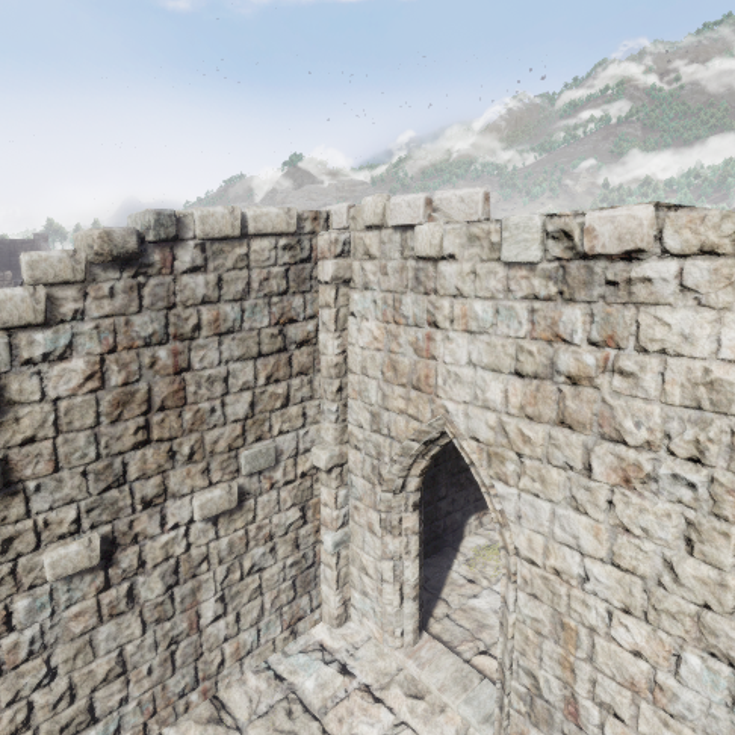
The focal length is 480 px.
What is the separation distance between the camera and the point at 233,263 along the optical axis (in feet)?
20.6

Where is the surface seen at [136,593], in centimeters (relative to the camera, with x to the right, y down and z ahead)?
(-296, 288, 630)

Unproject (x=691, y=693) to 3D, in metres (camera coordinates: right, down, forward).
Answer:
(2.86, 2.87, 4.51)

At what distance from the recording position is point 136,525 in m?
6.16

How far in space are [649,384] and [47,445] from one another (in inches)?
240

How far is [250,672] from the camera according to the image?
25.2ft

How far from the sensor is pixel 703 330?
3.88 m

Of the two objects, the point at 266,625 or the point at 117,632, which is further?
the point at 266,625

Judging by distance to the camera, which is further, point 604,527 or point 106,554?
point 106,554

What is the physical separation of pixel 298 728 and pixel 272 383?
4662 millimetres

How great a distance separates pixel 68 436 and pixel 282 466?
2.95 meters

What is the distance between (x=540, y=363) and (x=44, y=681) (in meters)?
6.65

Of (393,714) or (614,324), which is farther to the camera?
(393,714)

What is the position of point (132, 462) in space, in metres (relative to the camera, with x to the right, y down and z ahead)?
(-2.89, 1.15, 5.95)

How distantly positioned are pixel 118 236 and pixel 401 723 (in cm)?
723

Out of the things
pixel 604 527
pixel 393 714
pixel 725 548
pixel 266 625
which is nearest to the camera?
pixel 725 548

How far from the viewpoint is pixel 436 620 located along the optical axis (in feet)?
28.1

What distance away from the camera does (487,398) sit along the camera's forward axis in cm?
552

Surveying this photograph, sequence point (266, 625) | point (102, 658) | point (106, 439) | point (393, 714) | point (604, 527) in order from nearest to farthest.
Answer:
point (604, 527), point (106, 439), point (102, 658), point (393, 714), point (266, 625)

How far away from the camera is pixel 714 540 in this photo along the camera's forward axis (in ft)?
13.5

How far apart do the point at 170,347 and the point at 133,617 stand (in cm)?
352

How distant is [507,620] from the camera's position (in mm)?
5944

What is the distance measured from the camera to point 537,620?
570 cm
